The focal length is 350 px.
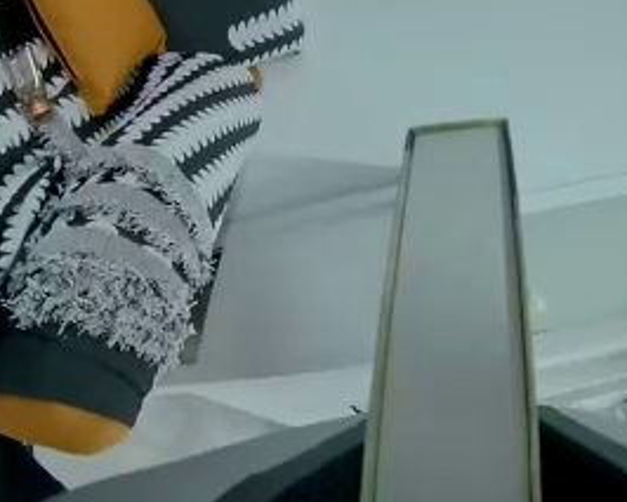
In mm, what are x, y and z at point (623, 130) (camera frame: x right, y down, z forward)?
(712, -306, 606)

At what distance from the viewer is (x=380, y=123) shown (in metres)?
0.75

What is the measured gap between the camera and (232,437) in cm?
113.6

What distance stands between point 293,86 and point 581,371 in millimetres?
3158

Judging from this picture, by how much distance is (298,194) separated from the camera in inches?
37.73

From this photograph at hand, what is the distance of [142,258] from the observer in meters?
0.36

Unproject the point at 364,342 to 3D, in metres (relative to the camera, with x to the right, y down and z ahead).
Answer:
(0.088, 0.173, 0.669)

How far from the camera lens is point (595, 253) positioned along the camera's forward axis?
120.1 centimetres

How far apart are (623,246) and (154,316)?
5.438ft

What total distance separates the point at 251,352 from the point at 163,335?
452 millimetres

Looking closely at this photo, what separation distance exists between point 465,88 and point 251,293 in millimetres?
667

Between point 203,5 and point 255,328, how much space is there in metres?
0.62

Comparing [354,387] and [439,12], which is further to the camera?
[354,387]

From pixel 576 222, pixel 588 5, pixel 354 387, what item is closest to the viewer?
pixel 588 5

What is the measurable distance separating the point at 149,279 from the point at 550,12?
2.421ft

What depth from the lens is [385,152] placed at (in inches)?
31.72

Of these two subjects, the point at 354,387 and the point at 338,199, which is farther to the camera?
the point at 338,199

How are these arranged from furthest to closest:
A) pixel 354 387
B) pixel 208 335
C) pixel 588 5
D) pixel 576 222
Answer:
pixel 576 222, pixel 208 335, pixel 354 387, pixel 588 5

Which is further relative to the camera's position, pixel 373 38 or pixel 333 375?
pixel 333 375

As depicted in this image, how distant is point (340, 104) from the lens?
28.81 inches

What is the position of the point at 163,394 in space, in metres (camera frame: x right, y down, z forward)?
(-0.411, 0.367, 0.961)

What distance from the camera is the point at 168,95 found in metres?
0.51

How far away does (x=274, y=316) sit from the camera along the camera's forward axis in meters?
0.81
